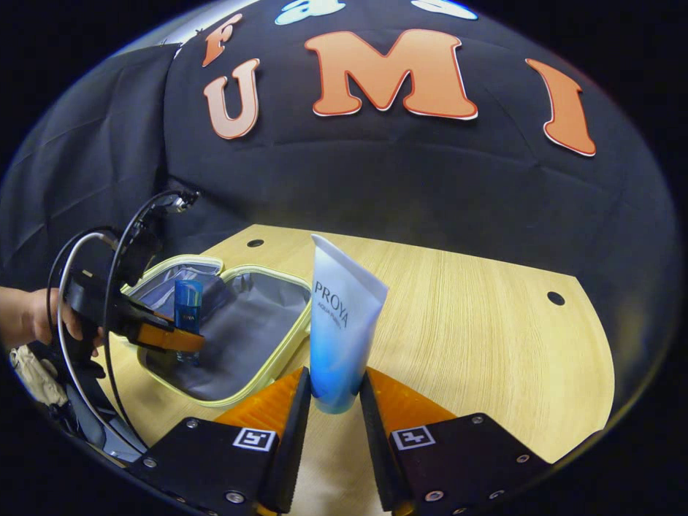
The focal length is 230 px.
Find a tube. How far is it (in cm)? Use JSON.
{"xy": [348, 290], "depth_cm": 9.8}
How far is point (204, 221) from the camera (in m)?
0.837
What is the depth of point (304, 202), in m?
0.639
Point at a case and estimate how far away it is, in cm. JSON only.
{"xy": [258, 301], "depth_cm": 43.9}
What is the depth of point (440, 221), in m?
0.503
